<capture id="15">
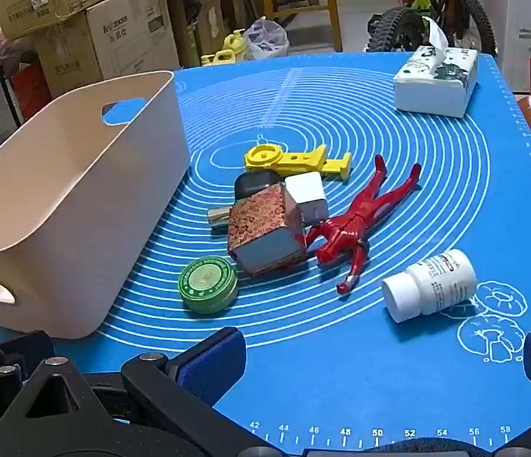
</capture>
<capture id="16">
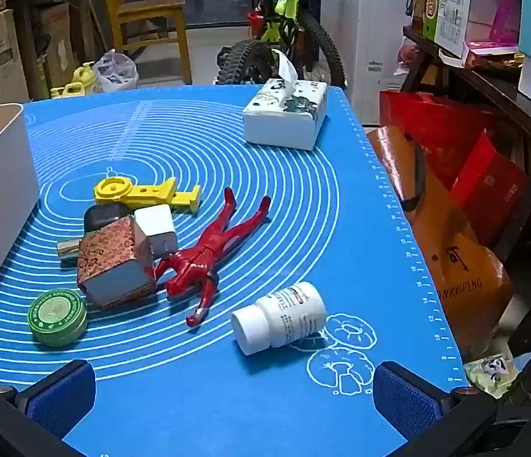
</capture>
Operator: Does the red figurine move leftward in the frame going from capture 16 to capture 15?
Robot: no
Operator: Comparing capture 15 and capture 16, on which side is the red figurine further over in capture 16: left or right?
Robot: left
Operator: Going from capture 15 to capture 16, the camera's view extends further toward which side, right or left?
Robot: right
